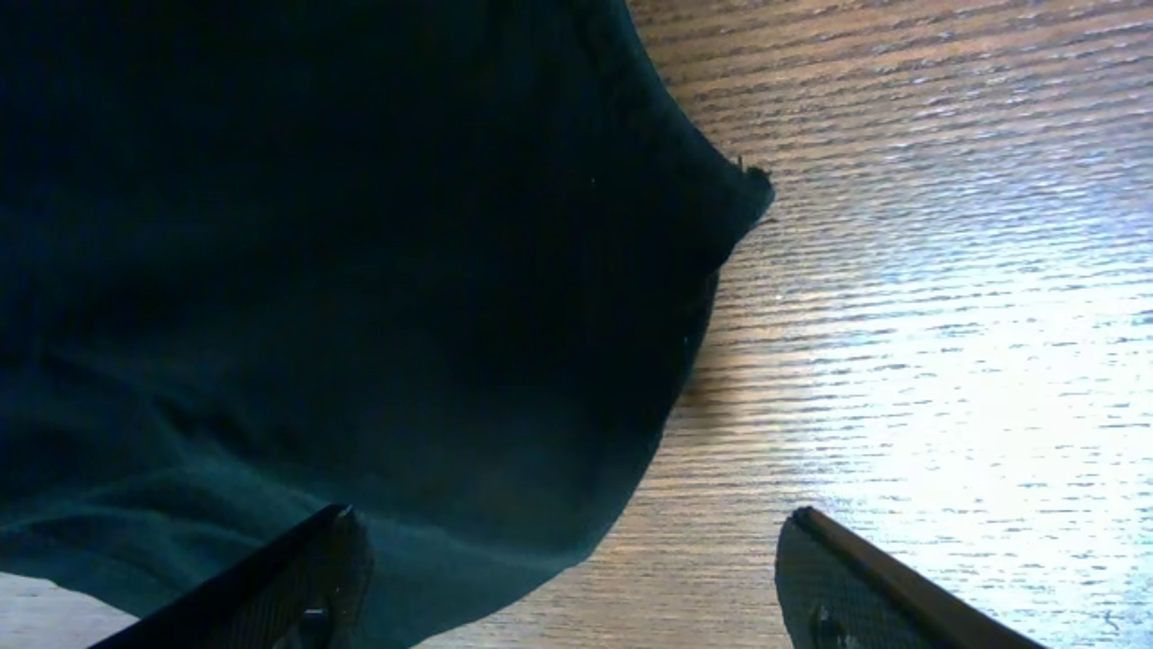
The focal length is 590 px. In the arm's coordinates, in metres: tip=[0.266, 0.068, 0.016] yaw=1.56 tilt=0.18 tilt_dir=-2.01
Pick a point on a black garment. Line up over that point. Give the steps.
Black garment: at (379, 215)
Spot straight below the gripper: (592, 449)
Error right in the image ≈ -0.042 m
Error up in the image ≈ 0.047 m
Image right, in the arm's axes = (cos(yaw), sin(yaw)) = (cos(1.56), sin(1.56)) = (0.011, 1.000)
Image up, in the arm's axes = (-sin(yaw), cos(yaw)) = (-1.000, 0.011)
Move = error right × image right + error up × image up = -0.042 × (0.011, 1.000) + 0.047 × (-1.000, 0.011) = (-0.047, -0.041) m
New position = tip + move = (0.266, 0.068) + (-0.047, -0.041) = (0.219, 0.027) m
Length of the move = √((-0.047)² + (-0.041)²) = 0.062 m
Lined up to begin with (within 0.02 m)? 0.062 ≥ 0.02, so no
